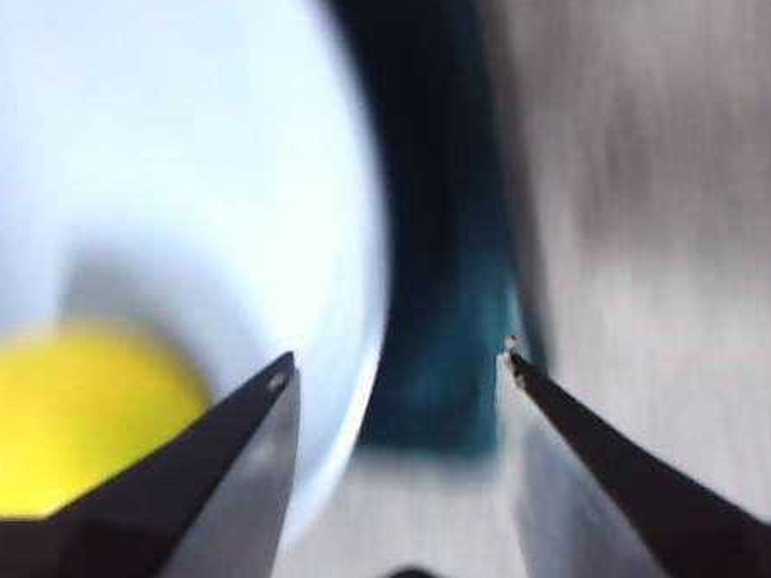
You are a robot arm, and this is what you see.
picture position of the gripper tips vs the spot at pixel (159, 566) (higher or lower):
higher
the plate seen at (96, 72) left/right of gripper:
left
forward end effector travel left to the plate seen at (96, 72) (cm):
8.1
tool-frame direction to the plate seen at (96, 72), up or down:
up
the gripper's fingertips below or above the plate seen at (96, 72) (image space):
below
